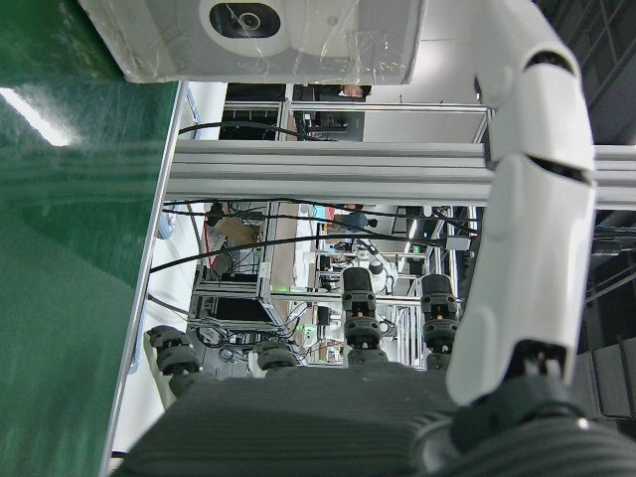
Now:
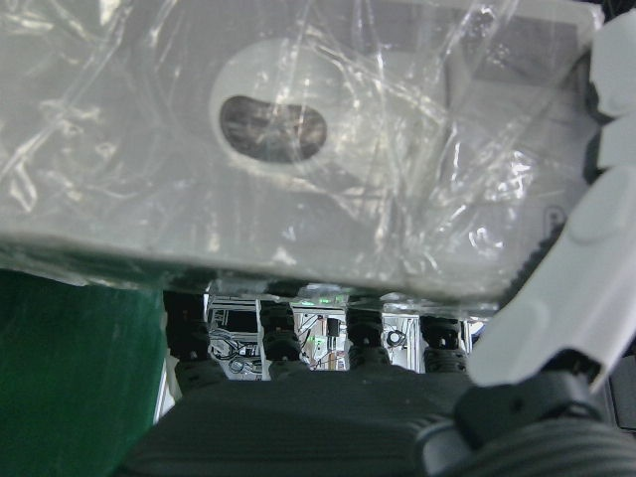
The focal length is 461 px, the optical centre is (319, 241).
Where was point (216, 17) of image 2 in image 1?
out of view
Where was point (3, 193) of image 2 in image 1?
out of view
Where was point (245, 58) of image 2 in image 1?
out of view
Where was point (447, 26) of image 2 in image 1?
out of view
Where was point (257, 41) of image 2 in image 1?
out of view
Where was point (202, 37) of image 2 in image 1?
out of view
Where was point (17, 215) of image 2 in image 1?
out of view
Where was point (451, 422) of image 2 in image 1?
on the gripper
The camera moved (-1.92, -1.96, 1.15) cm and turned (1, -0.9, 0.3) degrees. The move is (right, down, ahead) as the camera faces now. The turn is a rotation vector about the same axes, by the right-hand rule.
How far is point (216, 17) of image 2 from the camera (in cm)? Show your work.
Same point in image 1: out of view, so can't triangulate
Estimated depth ≈ 11.0 cm
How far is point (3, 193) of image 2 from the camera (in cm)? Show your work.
Same point in image 1: out of view, so can't triangulate
Estimated depth ≈ 9.9 cm
